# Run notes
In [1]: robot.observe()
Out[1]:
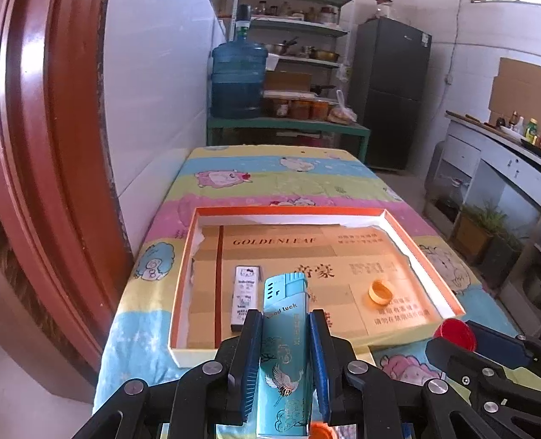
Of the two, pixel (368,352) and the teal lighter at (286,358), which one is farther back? My answer is pixel (368,352).
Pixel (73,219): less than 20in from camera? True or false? true
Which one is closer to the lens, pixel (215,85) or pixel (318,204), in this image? Pixel (318,204) sits closer.
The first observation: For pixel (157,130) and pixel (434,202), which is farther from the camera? It's pixel (434,202).
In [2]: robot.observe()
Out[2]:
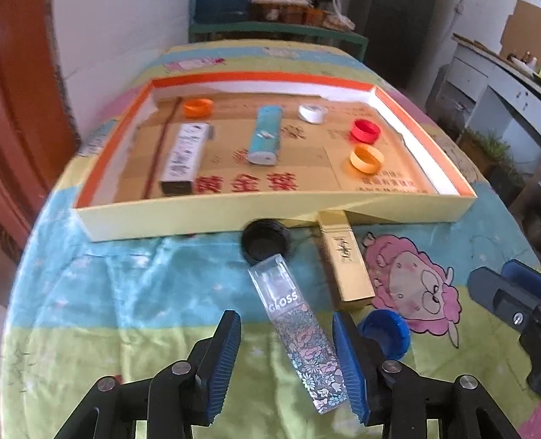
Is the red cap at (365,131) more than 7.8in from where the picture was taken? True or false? true
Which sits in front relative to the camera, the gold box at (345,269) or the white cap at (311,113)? Pretty sure it's the gold box.
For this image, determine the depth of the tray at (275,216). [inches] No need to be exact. 6in.
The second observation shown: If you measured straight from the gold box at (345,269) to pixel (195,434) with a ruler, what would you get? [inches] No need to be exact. Somewhere around 5in.
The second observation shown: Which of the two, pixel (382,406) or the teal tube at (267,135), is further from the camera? the teal tube at (267,135)
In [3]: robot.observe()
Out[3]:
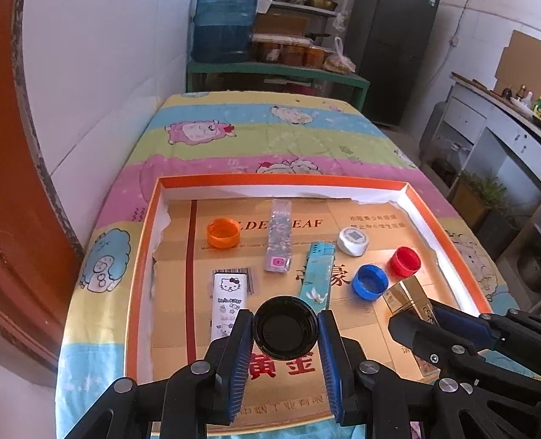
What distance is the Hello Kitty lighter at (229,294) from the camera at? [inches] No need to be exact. Maybe 7in.
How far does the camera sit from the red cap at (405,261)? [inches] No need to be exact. 9in, roughly.
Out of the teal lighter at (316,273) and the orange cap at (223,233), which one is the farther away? The orange cap is further away.
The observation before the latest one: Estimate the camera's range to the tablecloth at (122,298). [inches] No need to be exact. Maybe 5in.
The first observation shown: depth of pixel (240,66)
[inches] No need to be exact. It's about 42in away.
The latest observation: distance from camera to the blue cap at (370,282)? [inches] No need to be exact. Close to 8in.
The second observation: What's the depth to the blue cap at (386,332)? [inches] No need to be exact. It's roughly 5in from the lens.
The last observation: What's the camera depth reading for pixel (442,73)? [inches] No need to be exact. Roughly 65in.
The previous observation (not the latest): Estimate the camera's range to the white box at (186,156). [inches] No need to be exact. That's 8in.
